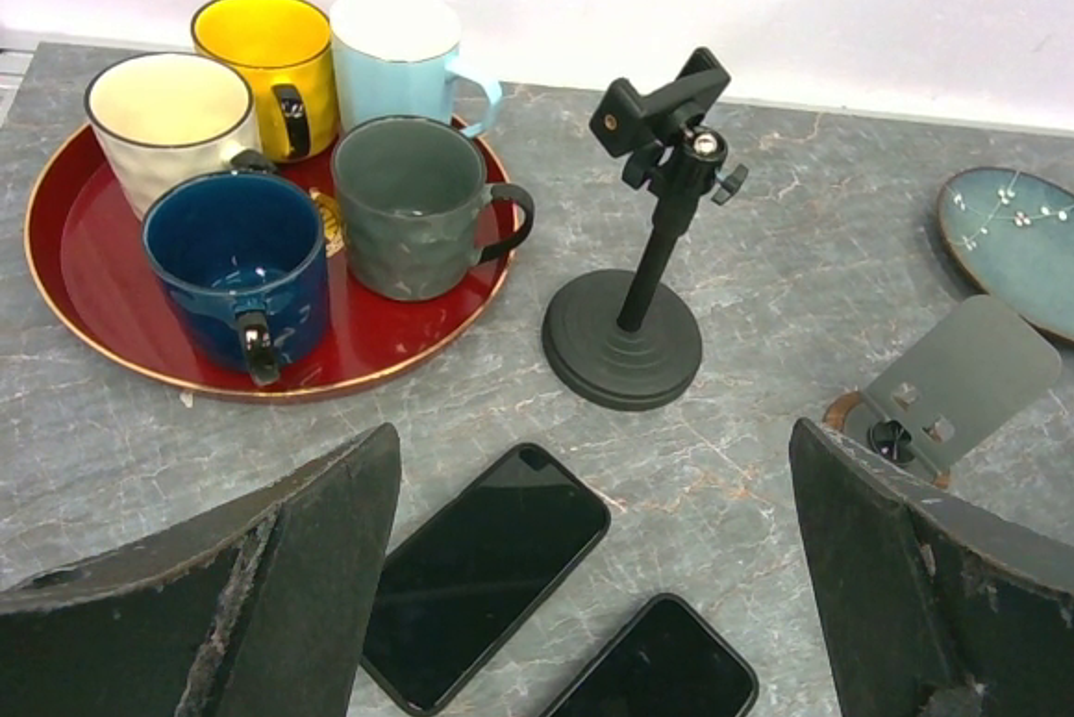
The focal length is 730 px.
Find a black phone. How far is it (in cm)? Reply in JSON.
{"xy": [487, 560], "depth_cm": 39.1}
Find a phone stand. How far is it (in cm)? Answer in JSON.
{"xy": [623, 343], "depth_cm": 48.2}
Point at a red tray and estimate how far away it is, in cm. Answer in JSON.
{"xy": [84, 254], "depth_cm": 45.2}
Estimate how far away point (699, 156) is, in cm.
36.2
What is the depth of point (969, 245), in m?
0.64
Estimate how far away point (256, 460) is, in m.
0.41
